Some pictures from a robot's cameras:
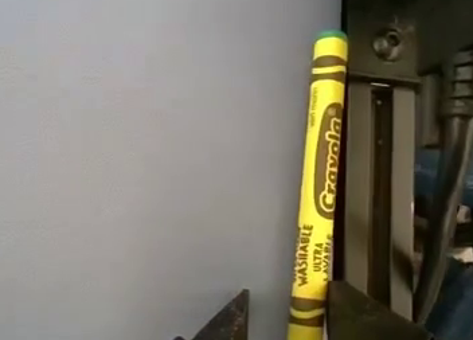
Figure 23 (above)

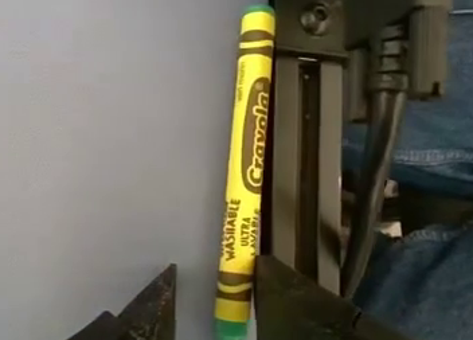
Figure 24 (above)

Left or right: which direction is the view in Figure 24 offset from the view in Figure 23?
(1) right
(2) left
1
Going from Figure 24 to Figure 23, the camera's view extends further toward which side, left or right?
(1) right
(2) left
2
